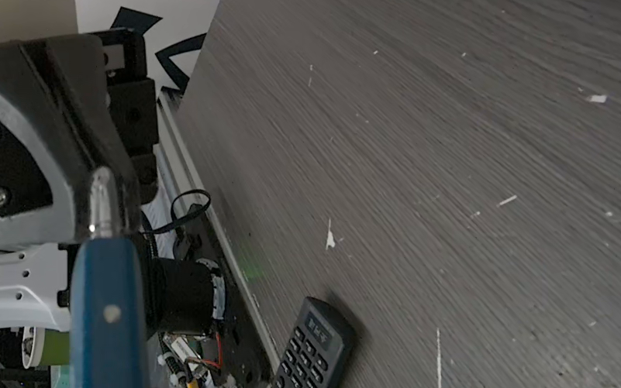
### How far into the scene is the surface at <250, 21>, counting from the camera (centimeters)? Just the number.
53.6

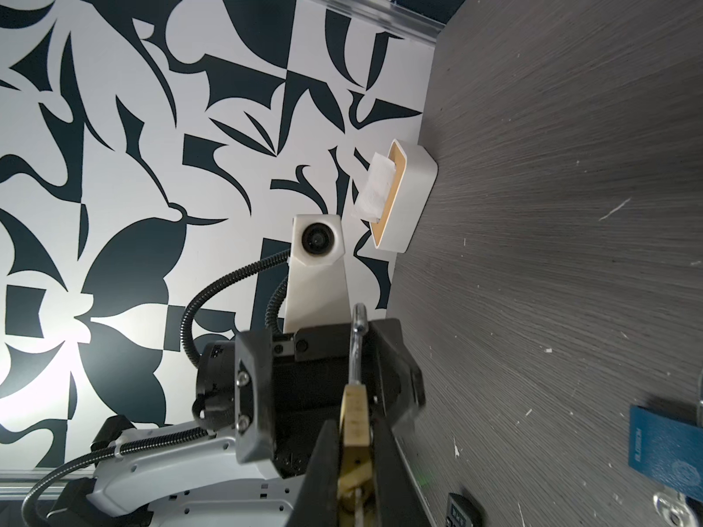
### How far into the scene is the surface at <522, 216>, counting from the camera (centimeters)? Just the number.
30.6

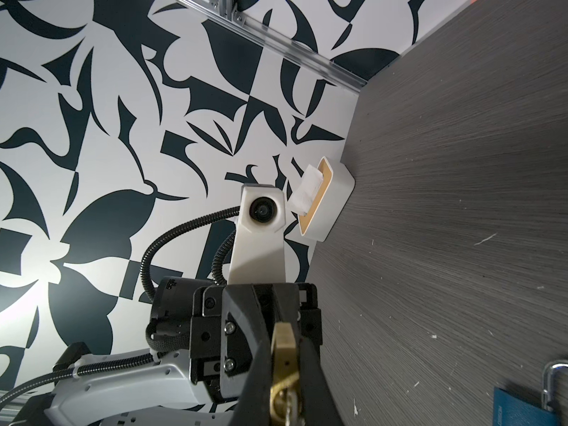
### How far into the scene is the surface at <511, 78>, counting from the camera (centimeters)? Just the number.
27.5

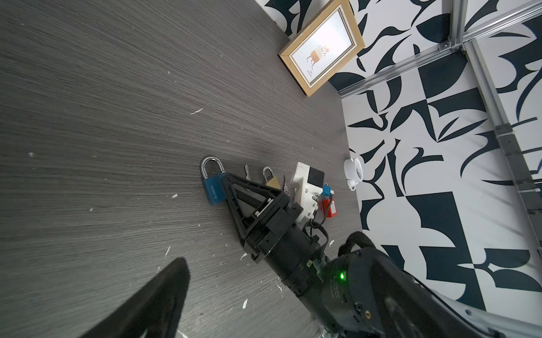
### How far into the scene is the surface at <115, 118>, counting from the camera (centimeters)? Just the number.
19.9

